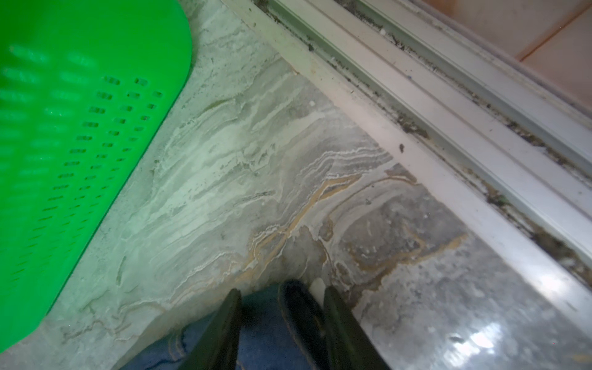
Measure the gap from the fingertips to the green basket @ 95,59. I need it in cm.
11.6 centimeters
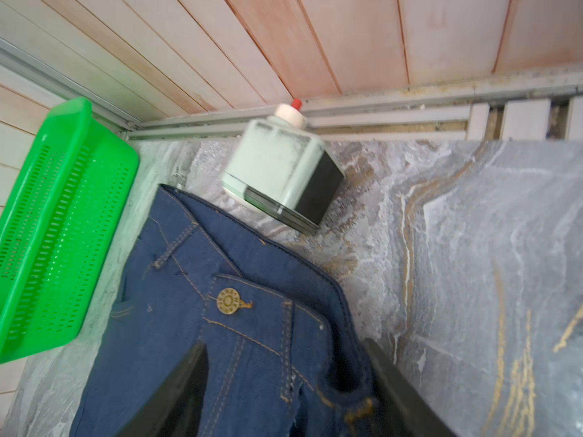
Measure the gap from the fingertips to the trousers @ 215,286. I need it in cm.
15.0 centimeters
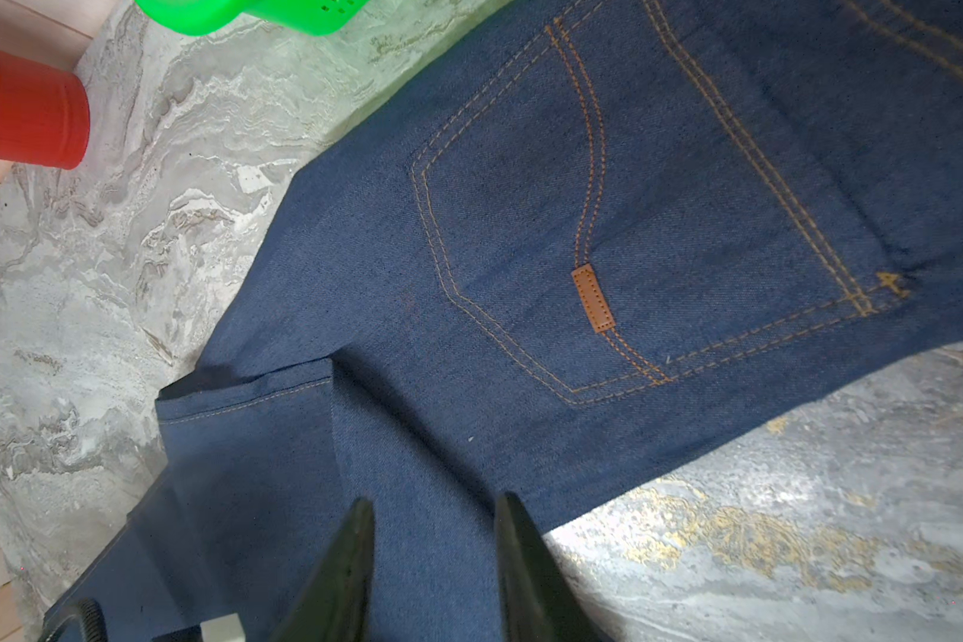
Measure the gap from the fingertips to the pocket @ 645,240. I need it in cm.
13.7 centimeters
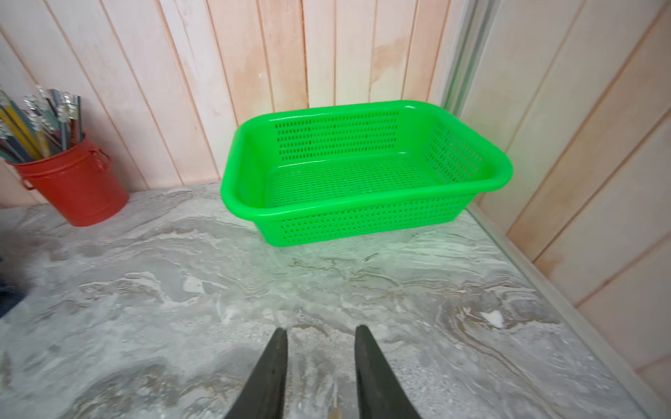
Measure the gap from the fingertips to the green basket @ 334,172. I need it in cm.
38.4 centimeters
